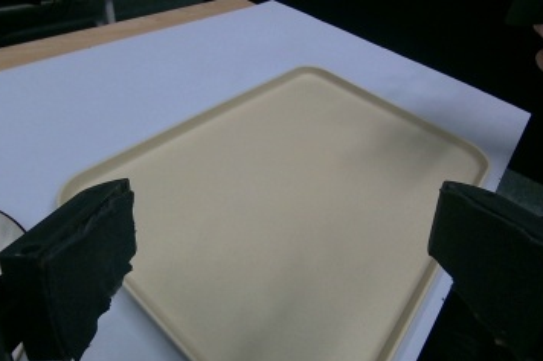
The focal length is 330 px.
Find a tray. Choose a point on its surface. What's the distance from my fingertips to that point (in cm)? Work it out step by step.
Where the fingertips would meet: pixel (281, 201), depth ≈ 11.2 cm
Tray: pixel (285, 186), depth ≈ 31.0 cm
Ahead = object depth - fingertip depth = 31.0 - 11.2 = 19.8 cm
Right of the fingertips ≈ 2.3 cm
Down from the fingertips ≈ -0.2 cm
Total distance = √(ahead² + right² + down²) = √(19.8² + 2.3² + (-0.2)²) = 19.9 cm
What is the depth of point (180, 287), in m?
0.23
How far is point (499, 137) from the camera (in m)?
0.42
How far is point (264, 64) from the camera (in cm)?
47.6
